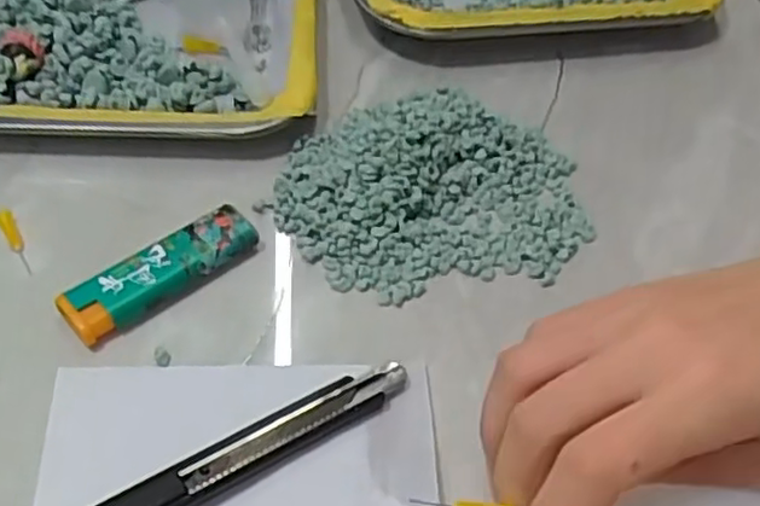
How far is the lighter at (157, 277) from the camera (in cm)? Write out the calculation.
Endpoints: (69, 326), (252, 222)
Real size ≈ 8.2 cm
Size in pixels = √((252 − 69)² + (326 − 222)²) = 210 px
Focal length ≈ 780 px
Distance = focal length × real size ÷ size in pixels = 780 × 8.2 ÷ 210 = 30.5 cm
